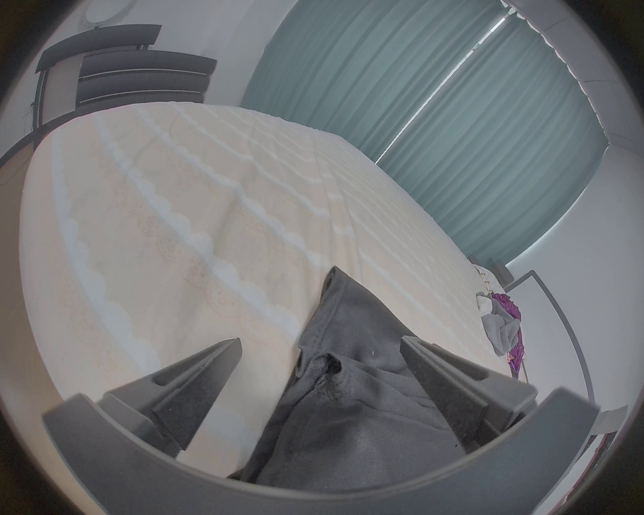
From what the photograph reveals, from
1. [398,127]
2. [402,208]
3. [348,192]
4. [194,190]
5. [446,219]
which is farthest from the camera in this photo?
[446,219]

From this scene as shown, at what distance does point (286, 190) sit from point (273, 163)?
3.09 inches

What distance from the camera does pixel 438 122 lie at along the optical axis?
987 millimetres

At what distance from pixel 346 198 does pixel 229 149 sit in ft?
0.74

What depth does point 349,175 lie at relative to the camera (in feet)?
1.52

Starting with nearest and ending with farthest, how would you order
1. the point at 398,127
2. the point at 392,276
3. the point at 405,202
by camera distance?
1. the point at 392,276
2. the point at 405,202
3. the point at 398,127

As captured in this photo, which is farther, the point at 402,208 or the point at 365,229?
the point at 402,208

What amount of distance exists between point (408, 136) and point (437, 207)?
64.9 cm

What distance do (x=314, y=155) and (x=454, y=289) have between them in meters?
0.53

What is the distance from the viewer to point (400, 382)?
0.409ft

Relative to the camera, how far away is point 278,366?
100 mm

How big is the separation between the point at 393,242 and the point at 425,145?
137.1cm

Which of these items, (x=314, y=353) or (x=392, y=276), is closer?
(x=314, y=353)

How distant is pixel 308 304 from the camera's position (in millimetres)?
144

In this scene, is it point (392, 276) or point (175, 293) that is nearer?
point (175, 293)

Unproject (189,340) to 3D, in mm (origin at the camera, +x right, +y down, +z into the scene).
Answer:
(-76, 48, 80)

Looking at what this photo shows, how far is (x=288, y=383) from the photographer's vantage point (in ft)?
0.31

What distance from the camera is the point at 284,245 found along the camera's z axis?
168 millimetres

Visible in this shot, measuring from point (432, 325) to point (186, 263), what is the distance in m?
0.32

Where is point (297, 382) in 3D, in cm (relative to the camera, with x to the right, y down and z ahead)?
(-1.6, 7.8, 9.5)

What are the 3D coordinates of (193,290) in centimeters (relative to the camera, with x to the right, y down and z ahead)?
(-8.3, 2.2, 9.7)

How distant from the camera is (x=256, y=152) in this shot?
25.8cm

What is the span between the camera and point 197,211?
13.1cm
